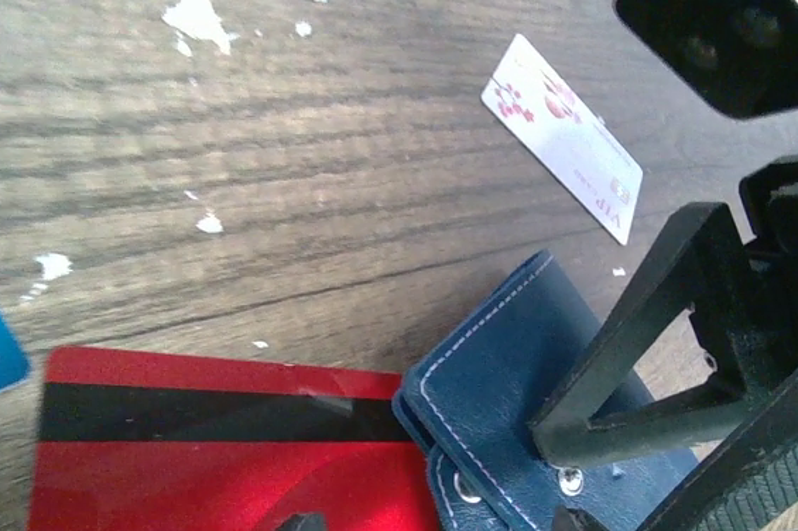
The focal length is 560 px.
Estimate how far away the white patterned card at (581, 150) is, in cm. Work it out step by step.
True size ≈ 8.5 cm
Endpoints: (498, 65), (635, 205)
Apparent size = √((635 - 498)² + (205 - 65)²) = 196 px
Depth = focal length × true size / apparent size = 560 × 8.5 / 196 = 24.3 cm
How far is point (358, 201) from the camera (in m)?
0.16
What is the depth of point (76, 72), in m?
0.12
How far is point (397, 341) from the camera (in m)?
0.15
